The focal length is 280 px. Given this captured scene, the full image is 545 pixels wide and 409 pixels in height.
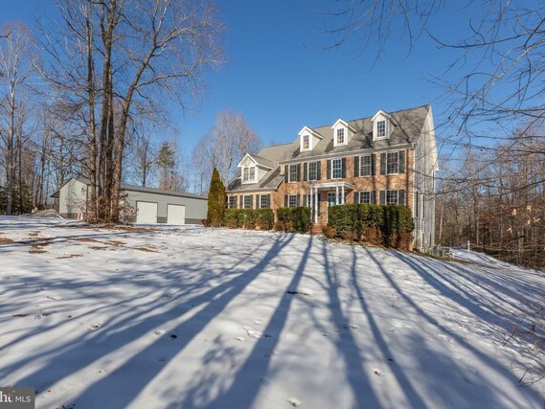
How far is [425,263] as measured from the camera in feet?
27.6

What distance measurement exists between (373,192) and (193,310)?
14.9m

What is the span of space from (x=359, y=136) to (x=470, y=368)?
56.0ft

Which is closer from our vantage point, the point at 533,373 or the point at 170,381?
the point at 170,381

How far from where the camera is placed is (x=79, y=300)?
2.83m

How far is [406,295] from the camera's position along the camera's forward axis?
4627mm

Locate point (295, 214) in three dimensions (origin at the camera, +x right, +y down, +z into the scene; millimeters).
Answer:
(1286, 525, 15488)

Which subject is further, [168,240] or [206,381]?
[168,240]

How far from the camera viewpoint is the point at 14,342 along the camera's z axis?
1988mm

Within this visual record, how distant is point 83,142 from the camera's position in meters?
11.3

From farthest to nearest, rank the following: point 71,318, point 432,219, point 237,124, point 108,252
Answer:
point 237,124, point 432,219, point 108,252, point 71,318

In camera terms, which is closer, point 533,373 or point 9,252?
point 533,373

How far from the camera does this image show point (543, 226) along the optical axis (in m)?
2.87

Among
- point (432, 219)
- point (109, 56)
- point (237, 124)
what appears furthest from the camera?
point (237, 124)

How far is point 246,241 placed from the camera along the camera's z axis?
30.5 feet

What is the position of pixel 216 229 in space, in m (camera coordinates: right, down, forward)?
(-2.89, 1.30, 14.75)

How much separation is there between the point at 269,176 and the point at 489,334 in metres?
19.1

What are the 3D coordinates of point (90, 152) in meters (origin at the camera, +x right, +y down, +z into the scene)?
(-7.39, -2.11, 11.53)

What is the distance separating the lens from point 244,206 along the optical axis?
21506 millimetres

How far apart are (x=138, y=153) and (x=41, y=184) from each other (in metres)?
13.8

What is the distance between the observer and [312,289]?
4.33m

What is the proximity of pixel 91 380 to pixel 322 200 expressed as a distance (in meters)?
17.5

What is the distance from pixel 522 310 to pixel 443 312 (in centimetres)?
179
